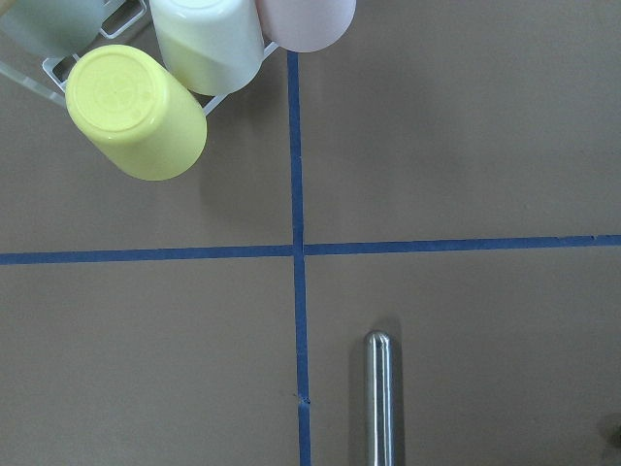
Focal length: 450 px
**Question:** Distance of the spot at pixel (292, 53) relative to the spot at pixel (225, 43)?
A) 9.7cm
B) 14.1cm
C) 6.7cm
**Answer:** B)

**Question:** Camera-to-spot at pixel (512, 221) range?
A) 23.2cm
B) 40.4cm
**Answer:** B)

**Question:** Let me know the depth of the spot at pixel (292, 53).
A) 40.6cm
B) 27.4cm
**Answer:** A)

